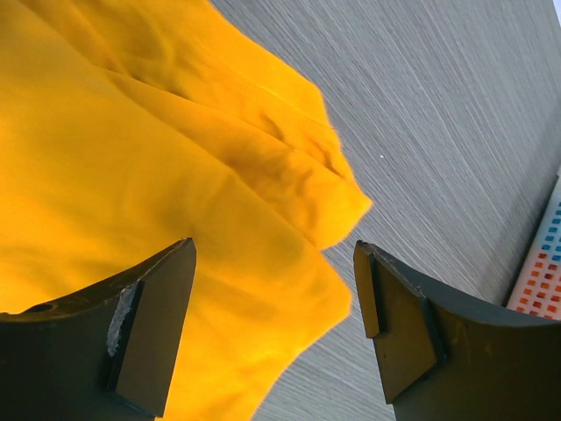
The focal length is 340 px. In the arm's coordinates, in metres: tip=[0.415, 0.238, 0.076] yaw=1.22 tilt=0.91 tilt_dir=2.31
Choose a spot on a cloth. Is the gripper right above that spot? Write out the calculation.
Cloth: at (154, 129)
Going straight down, the gripper lands at: (245, 239)
Offset right in the picture ≈ -0.044 m
Offset up in the picture ≈ 0.052 m
Picture right, in the arm's axes = (cos(yaw), sin(yaw)) = (cos(1.22), sin(1.22)) = (0.344, 0.939)
Picture up, in the arm's axes = (-sin(yaw), cos(yaw)) = (-0.939, 0.344)
Move = offset right × picture right + offset up × picture up = -0.044 × (0.344, 0.939) + 0.052 × (-0.939, 0.344) = (-0.064, -0.023) m
New position = tip + move = (0.415, 0.238) + (-0.064, -0.023) = (0.351, 0.215) m
Length of the move = √((-0.064)² + (-0.023)²) = 0.068 m
Lined up (within 0.02 m)? 0.068 ≥ 0.02, so no
